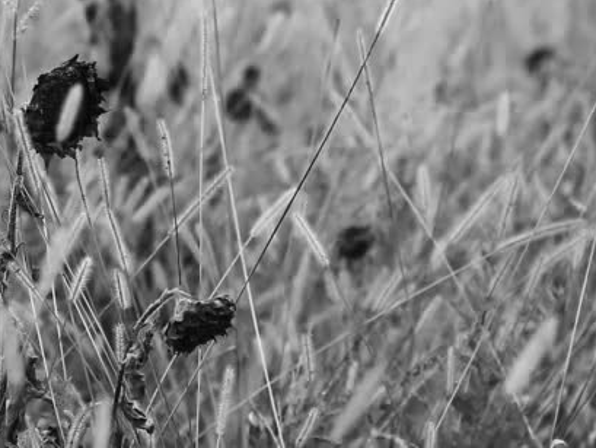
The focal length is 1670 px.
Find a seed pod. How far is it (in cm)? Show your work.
Position in the image: (53, 105)
Edges: (42, 156), (85, 62)
Size in pixels = √((85 - 42)² + (156 - 62)²) = 103 px
Actual size ≈ 12.5 cm
Depth = focal length × actual size / size in pixels = 1670 × 12.5 / 103 = 202.7 cm
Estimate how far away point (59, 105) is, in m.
2.000
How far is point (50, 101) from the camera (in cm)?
200.4
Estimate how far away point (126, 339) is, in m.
2.034
